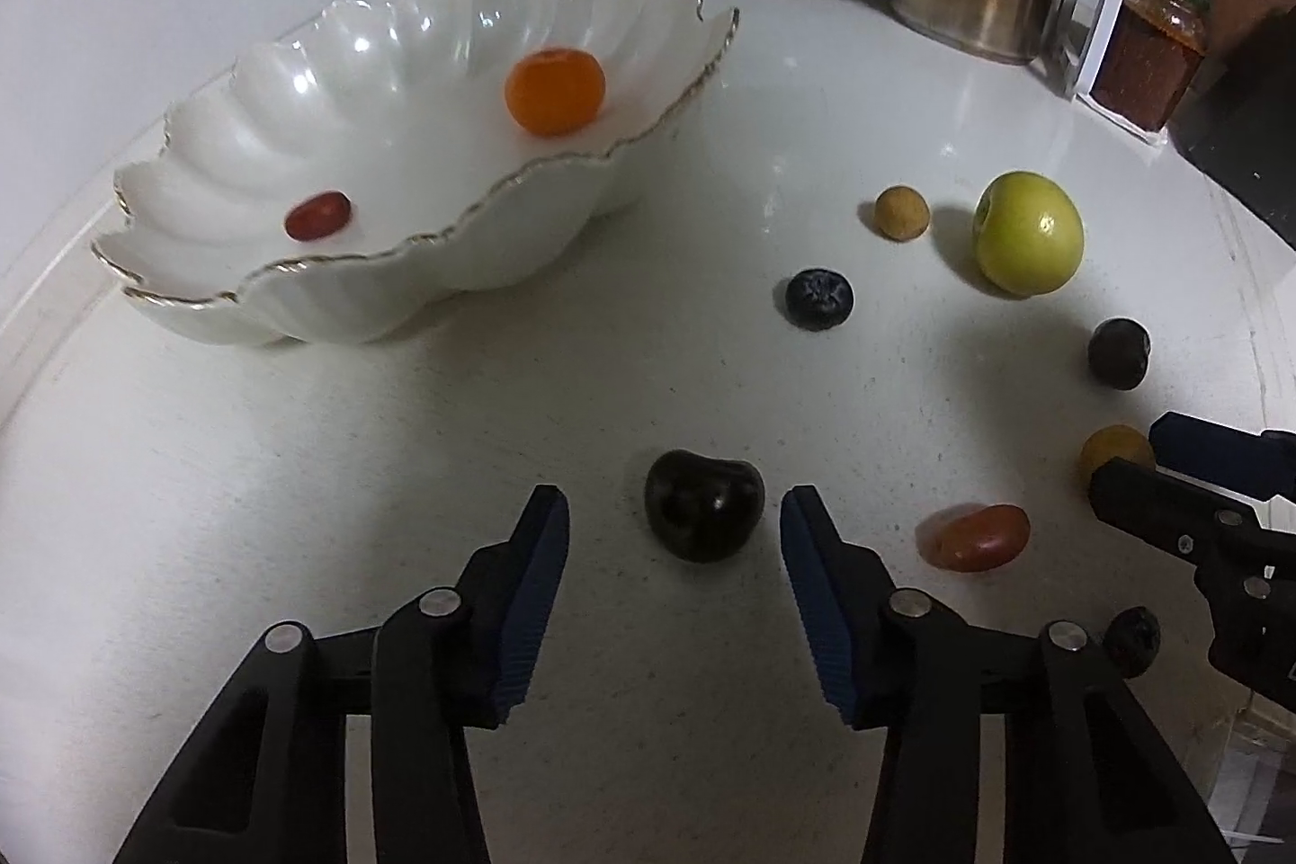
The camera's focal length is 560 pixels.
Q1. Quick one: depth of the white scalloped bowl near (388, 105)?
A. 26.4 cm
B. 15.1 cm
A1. A. 26.4 cm

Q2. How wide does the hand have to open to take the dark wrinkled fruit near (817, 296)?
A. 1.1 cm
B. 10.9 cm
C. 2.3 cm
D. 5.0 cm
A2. C. 2.3 cm

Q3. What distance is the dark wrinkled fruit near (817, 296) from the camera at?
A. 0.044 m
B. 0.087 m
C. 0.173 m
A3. C. 0.173 m

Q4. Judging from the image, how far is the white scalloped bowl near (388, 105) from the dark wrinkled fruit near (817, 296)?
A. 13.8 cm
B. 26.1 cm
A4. B. 26.1 cm

